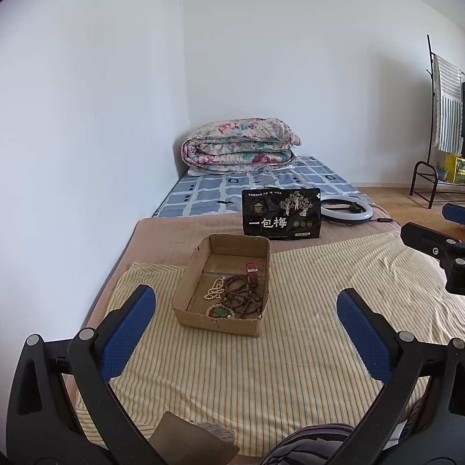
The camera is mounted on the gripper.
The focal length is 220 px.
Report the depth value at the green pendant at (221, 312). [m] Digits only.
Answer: 0.419
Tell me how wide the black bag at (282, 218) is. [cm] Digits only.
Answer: 15.3
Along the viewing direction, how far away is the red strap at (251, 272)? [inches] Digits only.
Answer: 18.1
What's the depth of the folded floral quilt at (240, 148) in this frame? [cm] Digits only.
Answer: 131.1
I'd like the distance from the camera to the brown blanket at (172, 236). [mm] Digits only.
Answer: 701
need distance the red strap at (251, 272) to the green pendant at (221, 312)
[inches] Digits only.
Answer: 4.2
